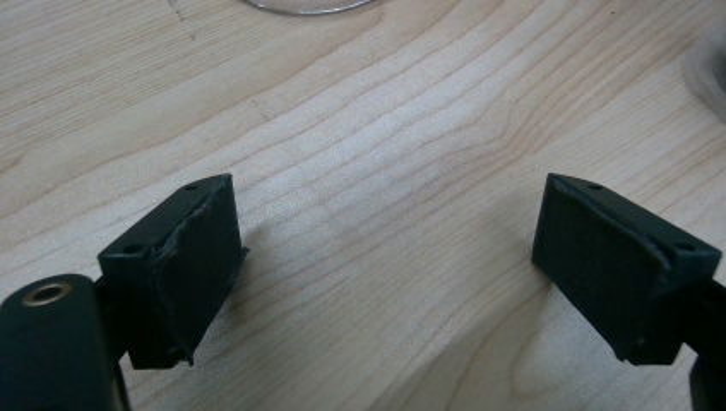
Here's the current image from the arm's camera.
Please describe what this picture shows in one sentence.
The two black fingers of a gripper are held open above a pale wood-grain surface, with a thin, shiny curved rim partly visible at the top edge and a blurry grey object at the upper right.
Do you think pixel 398,303 or the light wooden table at 368,129 is closer to the camera?
Pixel 398,303
Tell me the distance from the viewpoint to pixel 439,108.
12.2cm
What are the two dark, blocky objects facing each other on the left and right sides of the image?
The gripper's fingers.
Give me the depth of pixel 442,74.
12.8cm
Tell me the distance between pixel 398,303 and the light wooden table at 368,129.
5.5cm
